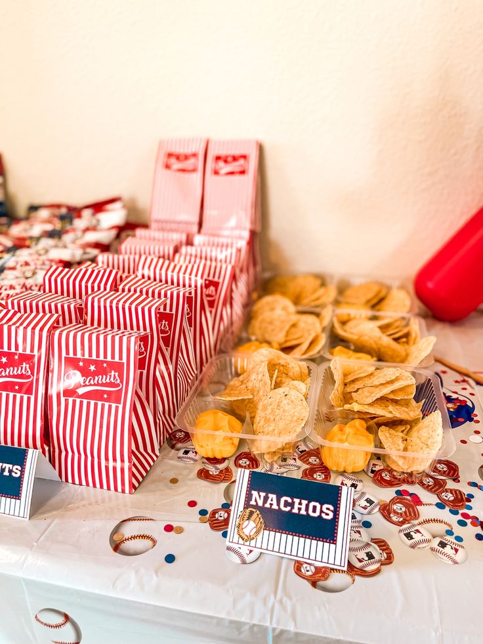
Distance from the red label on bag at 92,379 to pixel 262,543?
The distance is about 263 millimeters.
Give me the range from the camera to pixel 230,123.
Its depth is about 1185 millimeters.
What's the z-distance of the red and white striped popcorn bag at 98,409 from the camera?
Roughly 847 millimeters from the viewpoint.
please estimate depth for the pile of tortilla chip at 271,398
Roughly 887 millimeters.
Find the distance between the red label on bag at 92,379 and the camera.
849 millimeters from the camera.
